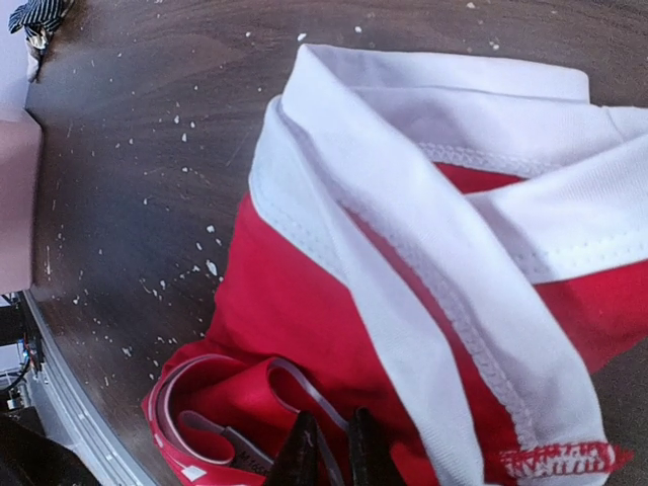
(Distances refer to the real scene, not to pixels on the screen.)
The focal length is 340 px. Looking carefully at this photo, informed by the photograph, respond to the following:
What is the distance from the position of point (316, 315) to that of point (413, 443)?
0.138ft

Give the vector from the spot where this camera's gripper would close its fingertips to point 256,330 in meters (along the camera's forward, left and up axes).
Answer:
(0.004, 0.023, 0.029)

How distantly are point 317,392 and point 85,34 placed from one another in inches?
14.04

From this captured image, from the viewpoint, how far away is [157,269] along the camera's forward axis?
0.15 metres

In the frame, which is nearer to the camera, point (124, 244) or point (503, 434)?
point (503, 434)

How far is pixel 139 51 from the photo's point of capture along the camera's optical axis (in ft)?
0.53

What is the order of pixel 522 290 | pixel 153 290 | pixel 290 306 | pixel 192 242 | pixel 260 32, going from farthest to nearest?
pixel 153 290 → pixel 192 242 → pixel 260 32 → pixel 290 306 → pixel 522 290

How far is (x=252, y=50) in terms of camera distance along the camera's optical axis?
0.11 metres

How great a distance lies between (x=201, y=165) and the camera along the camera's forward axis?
5.10 inches

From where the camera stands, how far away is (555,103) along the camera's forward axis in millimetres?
60

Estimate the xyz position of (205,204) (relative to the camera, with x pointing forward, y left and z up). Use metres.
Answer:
(0.129, 0.049, 0.014)

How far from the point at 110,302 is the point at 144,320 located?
46 mm

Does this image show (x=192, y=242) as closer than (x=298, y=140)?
No

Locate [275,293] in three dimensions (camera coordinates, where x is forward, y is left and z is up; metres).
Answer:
(0.087, 0.014, -0.013)

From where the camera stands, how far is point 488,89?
0.07 metres

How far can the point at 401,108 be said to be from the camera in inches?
2.86

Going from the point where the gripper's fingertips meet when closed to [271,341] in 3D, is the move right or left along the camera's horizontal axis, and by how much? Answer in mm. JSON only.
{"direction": "left", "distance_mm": 18}

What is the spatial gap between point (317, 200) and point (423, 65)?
0.05 meters

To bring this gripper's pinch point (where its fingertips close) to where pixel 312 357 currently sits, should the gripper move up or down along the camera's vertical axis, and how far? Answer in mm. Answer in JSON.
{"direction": "up", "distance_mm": 24}

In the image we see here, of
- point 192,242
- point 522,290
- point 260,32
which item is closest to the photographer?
point 522,290

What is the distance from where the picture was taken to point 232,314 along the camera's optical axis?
0.10 m

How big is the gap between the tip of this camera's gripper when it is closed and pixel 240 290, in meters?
0.05

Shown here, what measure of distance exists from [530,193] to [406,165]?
25 mm

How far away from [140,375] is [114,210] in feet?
0.32

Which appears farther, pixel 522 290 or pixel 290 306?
pixel 290 306

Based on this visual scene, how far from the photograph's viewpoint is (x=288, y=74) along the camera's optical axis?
0.11 m

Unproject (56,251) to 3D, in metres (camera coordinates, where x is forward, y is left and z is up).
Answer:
(0.259, 0.262, -0.011)
